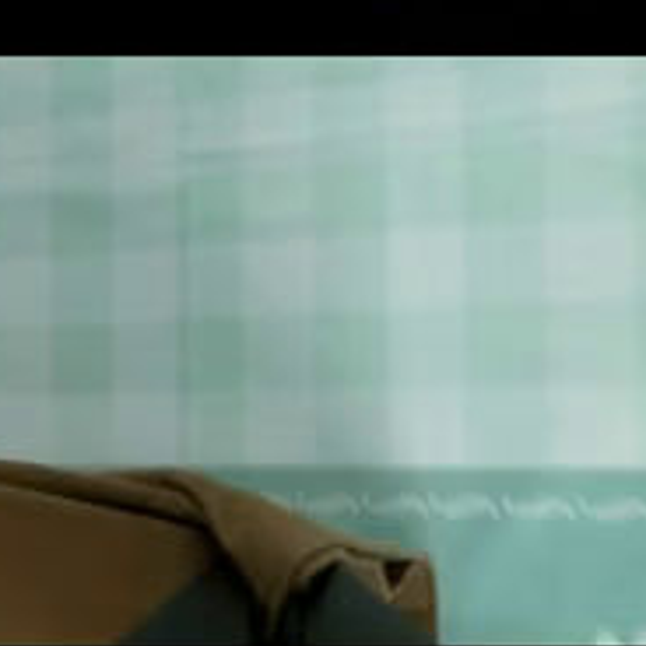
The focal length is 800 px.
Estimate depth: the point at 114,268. Somewhere near 0.460 metres.
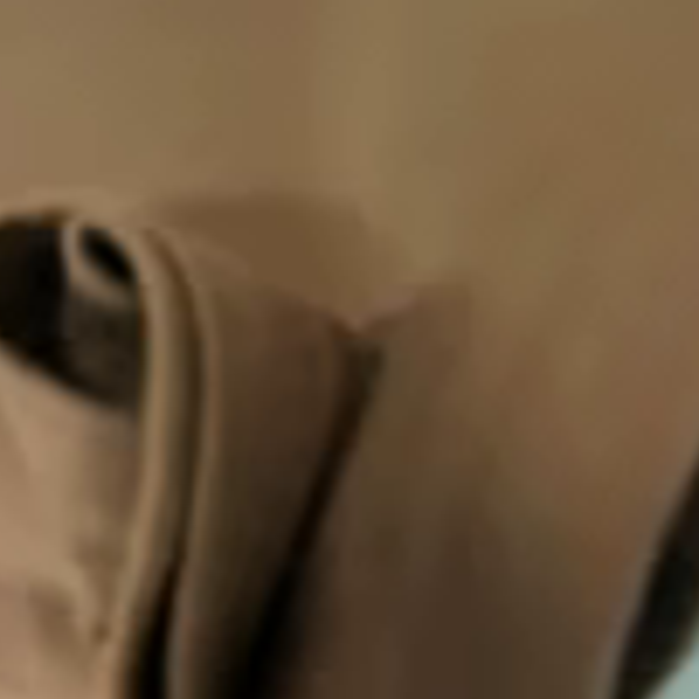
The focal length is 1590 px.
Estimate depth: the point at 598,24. Somewhere near 0.173 metres.
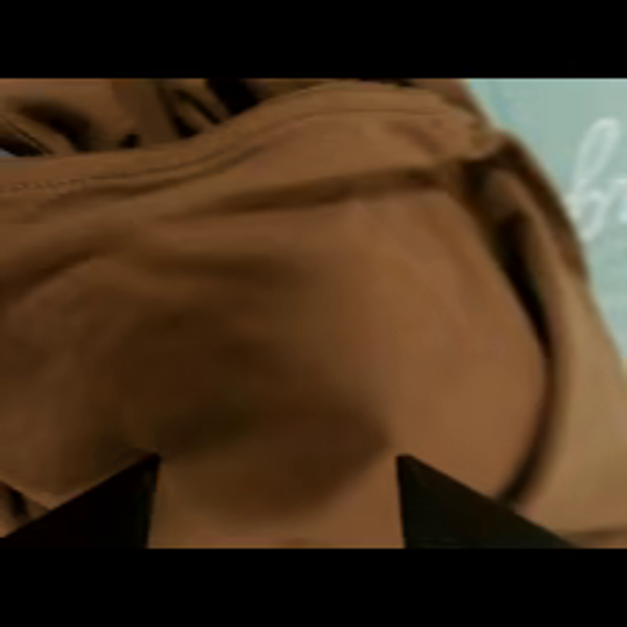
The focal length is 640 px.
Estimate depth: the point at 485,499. Somewhere near 0.158 metres.
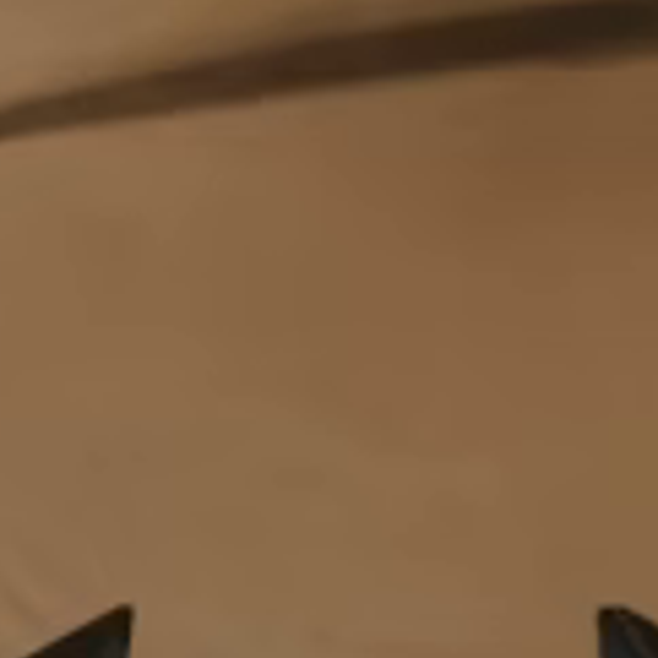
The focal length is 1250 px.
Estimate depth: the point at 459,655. Somewhere near 0.295 metres.
